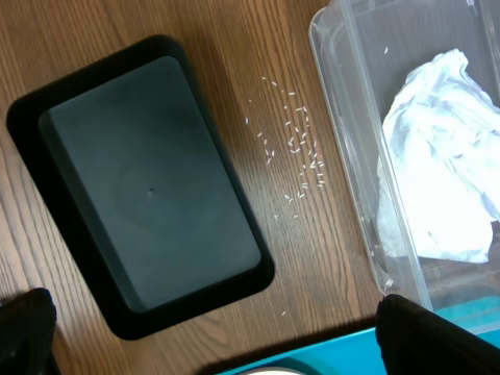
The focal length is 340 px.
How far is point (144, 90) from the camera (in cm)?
35.5
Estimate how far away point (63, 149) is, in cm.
36.6
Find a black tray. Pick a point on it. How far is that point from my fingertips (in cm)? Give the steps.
Where the fingertips would meet: at (214, 308), depth ~ 9.5 cm
Black tray: at (114, 131), depth ~ 36.2 cm
Forward = object depth - fingertip depth = 36.2 - 9.5 = 26.7 cm
Right of the fingertips ~ -11.0 cm
Down from the fingertips ~ -9.4 cm
Total distance = sqrt(forward**2 + right**2 + down**2) = sqrt(26.7**2 + (-11.0)**2 + (-9.4)**2) = 30.4 cm
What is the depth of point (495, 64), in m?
0.34
